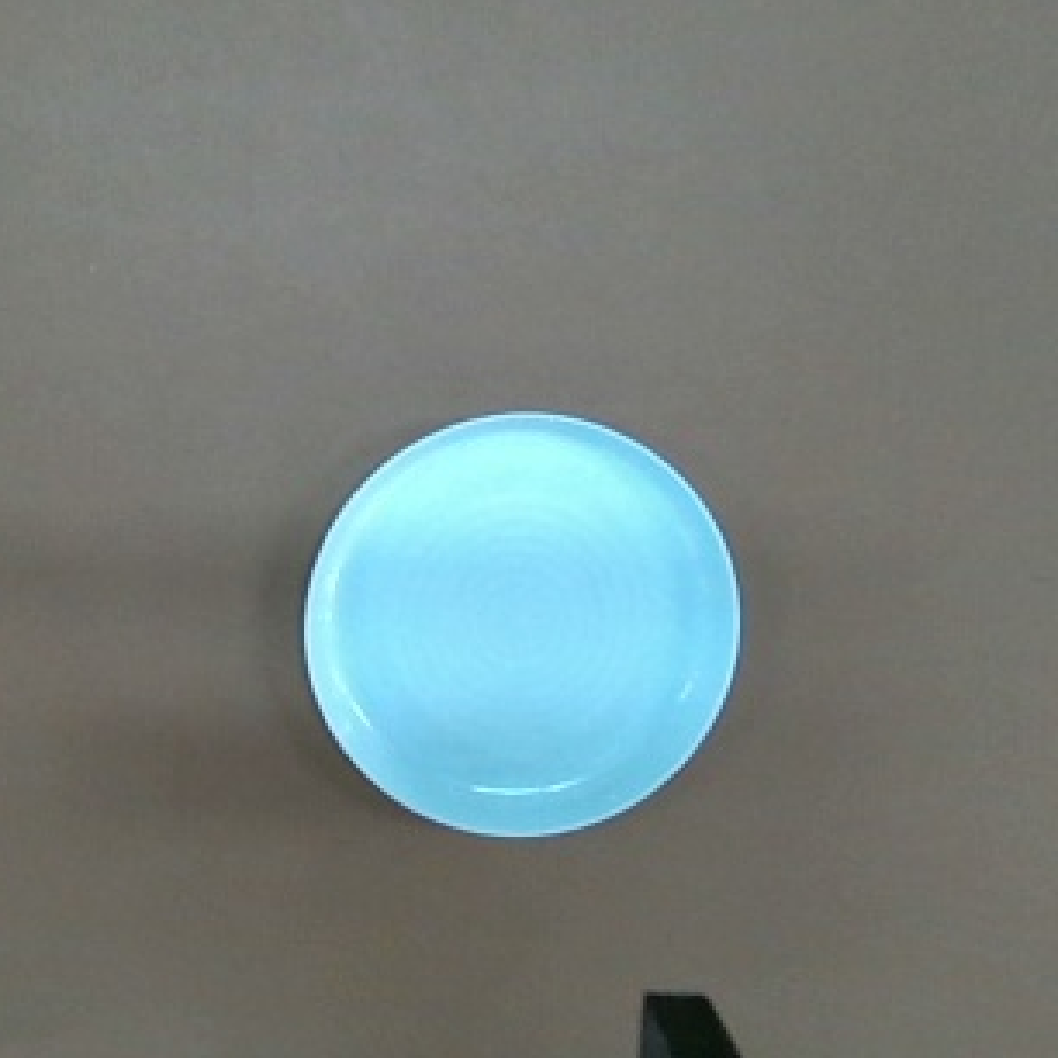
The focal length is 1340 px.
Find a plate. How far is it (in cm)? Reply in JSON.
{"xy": [520, 634], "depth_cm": 58.1}
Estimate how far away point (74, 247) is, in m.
0.557
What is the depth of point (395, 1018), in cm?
61.5
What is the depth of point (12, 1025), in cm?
61.5
